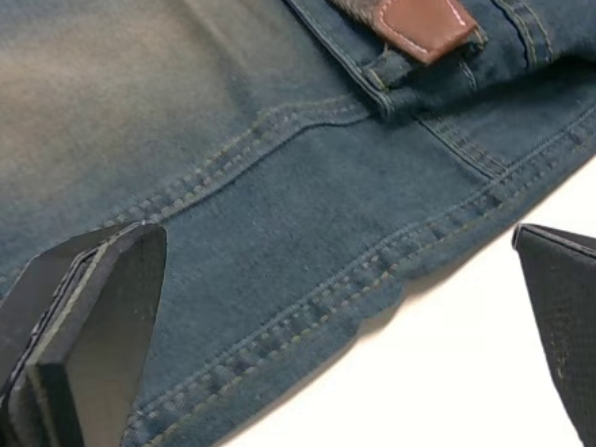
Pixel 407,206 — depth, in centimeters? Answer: 21.7 centimeters
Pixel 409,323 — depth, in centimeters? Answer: 21.1 centimeters
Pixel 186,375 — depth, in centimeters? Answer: 18.5 centimeters
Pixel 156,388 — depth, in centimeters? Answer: 18.3 centimeters
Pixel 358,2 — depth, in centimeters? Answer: 24.5 centimeters
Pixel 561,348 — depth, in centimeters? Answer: 8.8 centimeters
